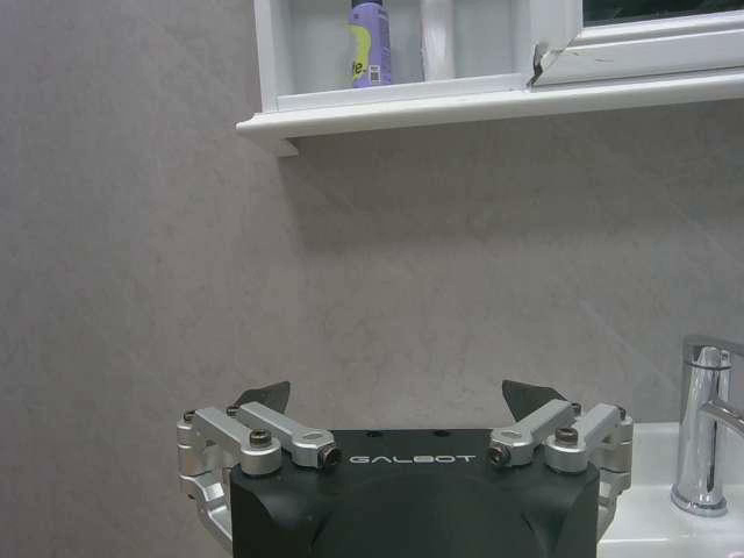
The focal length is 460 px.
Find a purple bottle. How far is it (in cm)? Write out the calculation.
Location: (367, 20)
Endpoints: (355, 44), (389, 42)
Size in pixels = √((389 − 355)² + (44 − 42)²) = 34 px
Real size ≈ 3.7 cm
Depth = focal length × real size / size in pixels = 460 × 3.7 / 34 = 50.1 cm
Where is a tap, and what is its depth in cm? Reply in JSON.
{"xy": [709, 412], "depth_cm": 47.2}
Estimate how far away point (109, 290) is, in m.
0.63
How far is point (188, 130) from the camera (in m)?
0.60
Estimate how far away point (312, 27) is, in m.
0.56
